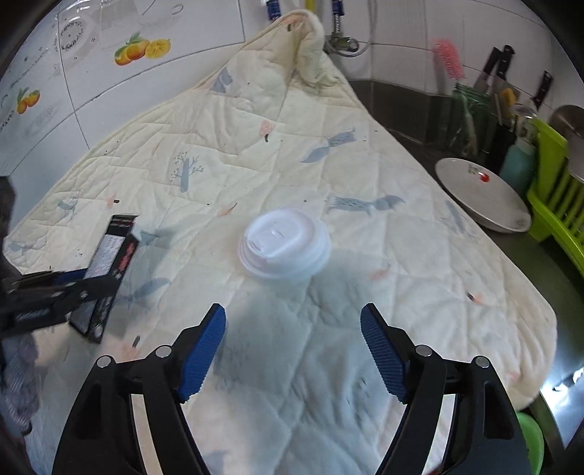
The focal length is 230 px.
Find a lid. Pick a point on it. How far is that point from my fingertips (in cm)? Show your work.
Where the fingertips would meet: pixel (293, 310), depth ~ 12.9 cm
Lid: pixel (284, 250), depth ~ 20.1 cm
Forward = object depth - fingertip depth = 20.1 - 12.9 = 7.2 cm
Right of the fingertips ~ -0.7 cm
Down from the fingertips ~ -3.5 cm
Straight-line distance = sqrt(forward**2 + right**2 + down**2) = sqrt(7.2**2 + (-0.7)**2 + (-3.5)**2) = 8.0 cm
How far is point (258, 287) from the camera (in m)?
0.20
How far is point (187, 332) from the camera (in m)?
0.08
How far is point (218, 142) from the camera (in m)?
0.28
